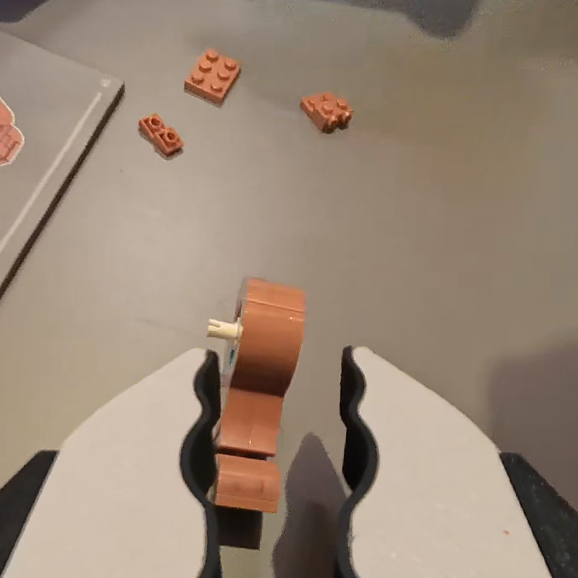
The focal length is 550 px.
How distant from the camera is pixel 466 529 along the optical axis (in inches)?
2.89

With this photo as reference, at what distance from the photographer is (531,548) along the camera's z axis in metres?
0.070

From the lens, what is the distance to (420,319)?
0.208 meters

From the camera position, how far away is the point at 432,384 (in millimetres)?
192

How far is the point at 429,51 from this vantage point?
1.015 ft

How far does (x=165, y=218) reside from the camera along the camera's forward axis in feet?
0.663
